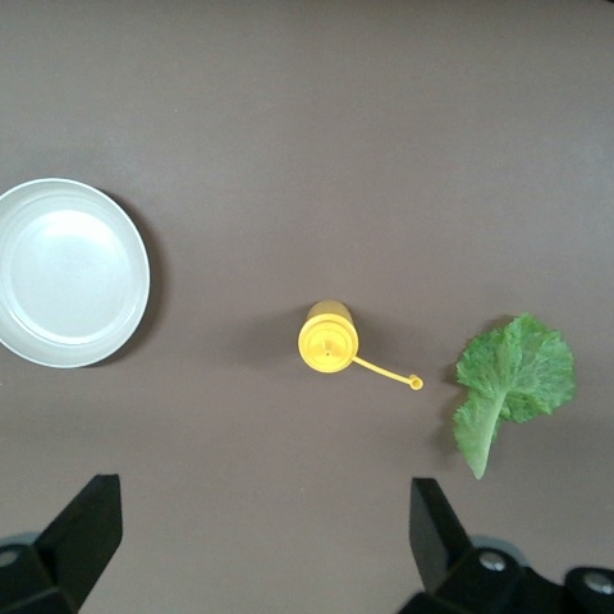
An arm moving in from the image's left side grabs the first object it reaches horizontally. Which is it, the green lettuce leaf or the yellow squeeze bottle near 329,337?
the yellow squeeze bottle

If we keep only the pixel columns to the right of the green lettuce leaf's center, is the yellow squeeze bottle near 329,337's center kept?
no

